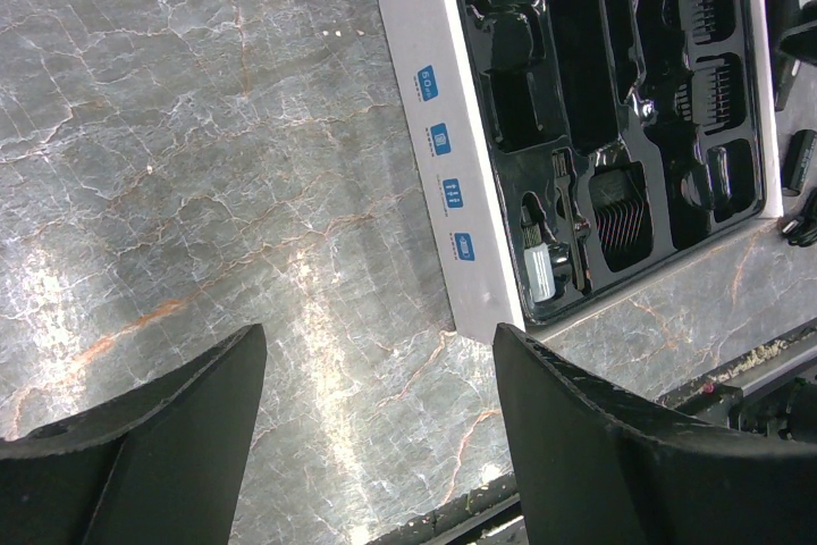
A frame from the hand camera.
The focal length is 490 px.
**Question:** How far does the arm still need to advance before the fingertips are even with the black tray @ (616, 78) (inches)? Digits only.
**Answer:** 7.6

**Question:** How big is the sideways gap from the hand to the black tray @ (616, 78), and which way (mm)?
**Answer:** right by 140

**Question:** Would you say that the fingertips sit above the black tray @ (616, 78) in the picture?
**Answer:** no

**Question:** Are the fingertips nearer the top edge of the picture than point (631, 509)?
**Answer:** yes

